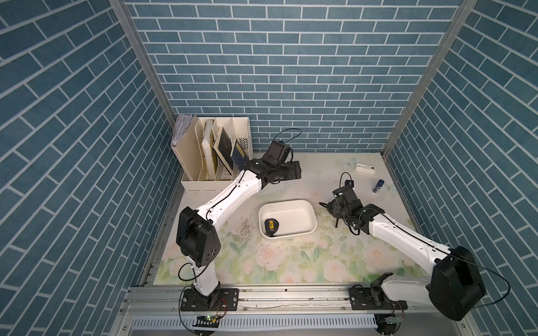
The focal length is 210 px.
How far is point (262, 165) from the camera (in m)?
0.60
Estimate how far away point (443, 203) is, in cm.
83.6
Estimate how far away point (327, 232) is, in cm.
92.4
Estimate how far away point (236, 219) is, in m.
0.96
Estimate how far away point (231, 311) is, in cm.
73.7
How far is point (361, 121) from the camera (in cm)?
110.1
